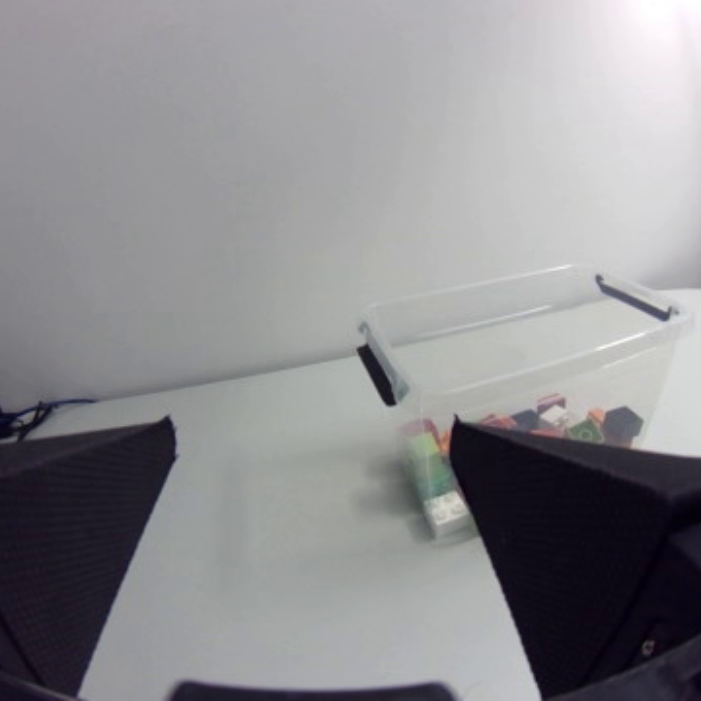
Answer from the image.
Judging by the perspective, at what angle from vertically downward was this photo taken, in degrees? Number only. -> 65
